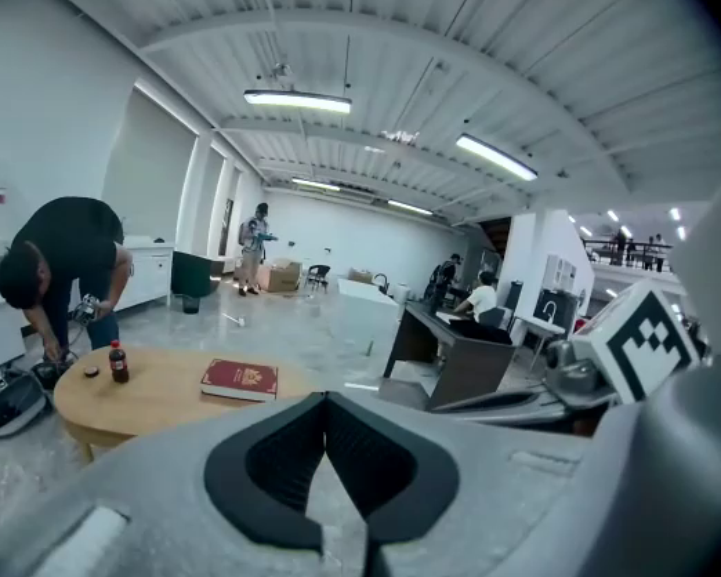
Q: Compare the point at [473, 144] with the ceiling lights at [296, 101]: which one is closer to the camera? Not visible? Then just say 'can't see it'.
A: ceiling lights at [296, 101]
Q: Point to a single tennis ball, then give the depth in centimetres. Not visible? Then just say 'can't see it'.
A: can't see it
